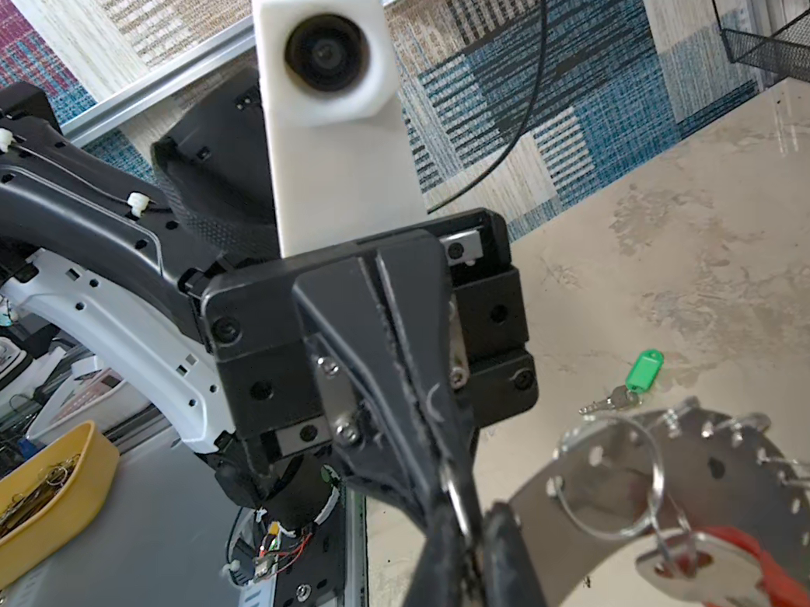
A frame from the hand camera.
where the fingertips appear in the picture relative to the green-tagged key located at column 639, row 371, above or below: Below.
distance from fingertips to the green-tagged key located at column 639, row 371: 42.3 centimetres.
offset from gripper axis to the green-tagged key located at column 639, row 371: Right 15.5 centimetres and down 23.3 centimetres.
